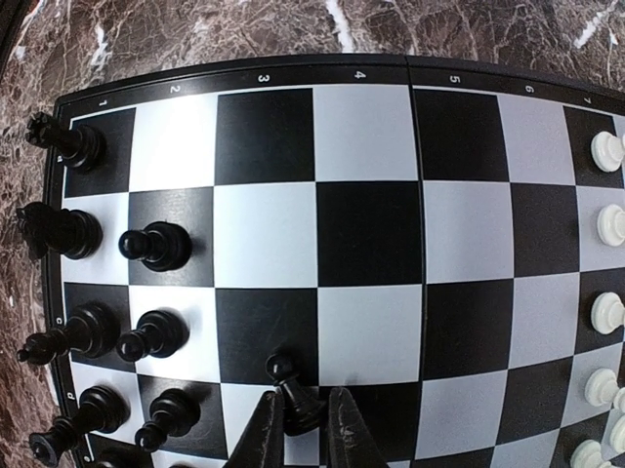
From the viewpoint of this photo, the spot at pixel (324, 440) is 6.6cm away.
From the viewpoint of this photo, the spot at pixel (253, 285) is 9.9cm away.
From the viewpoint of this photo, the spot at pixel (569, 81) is 9.5cm away.
